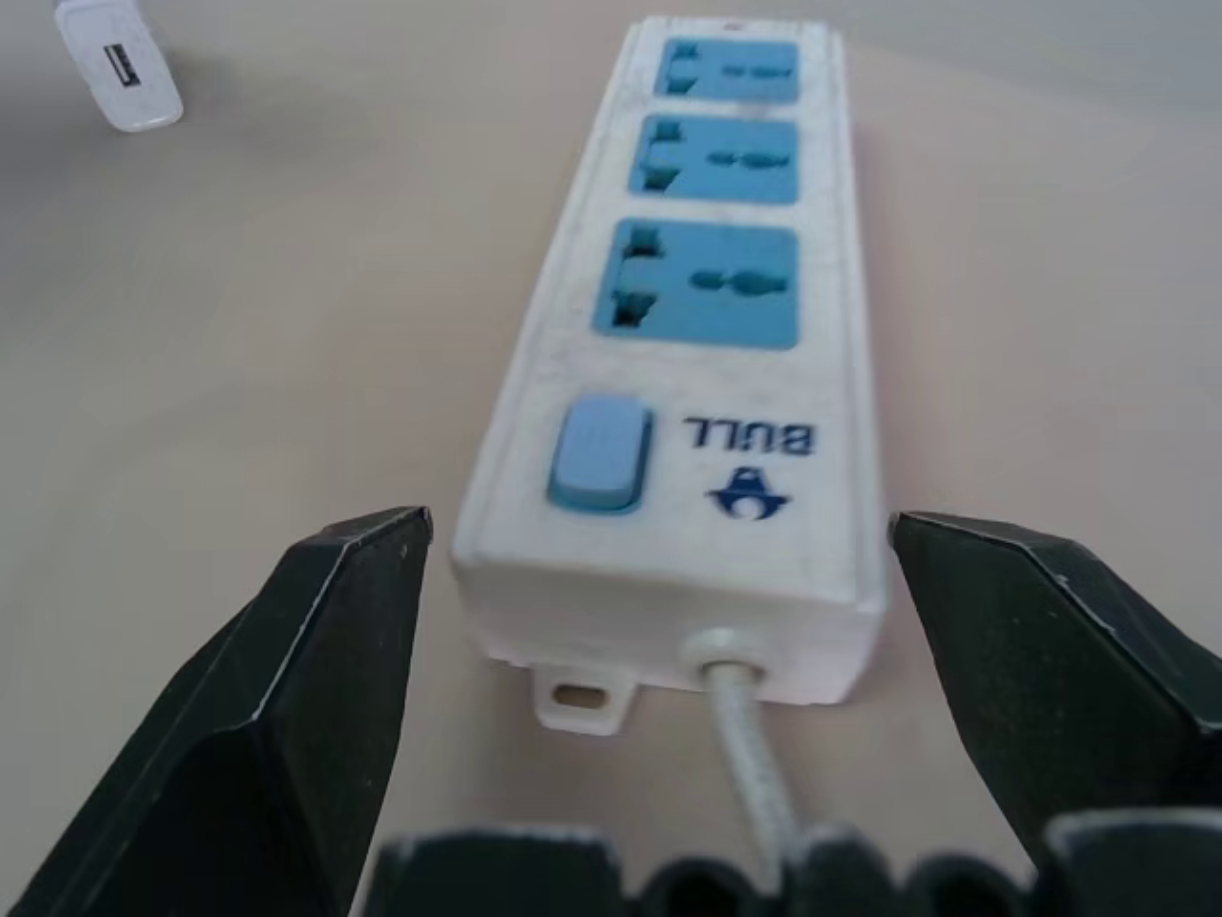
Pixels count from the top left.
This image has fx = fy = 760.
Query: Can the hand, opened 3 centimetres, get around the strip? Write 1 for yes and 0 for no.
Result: 0
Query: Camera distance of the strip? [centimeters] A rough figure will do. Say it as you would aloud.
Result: thirteen centimetres
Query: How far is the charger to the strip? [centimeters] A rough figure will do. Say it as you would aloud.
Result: twenty-two centimetres
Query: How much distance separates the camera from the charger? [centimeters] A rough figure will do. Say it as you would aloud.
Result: twenty-three centimetres
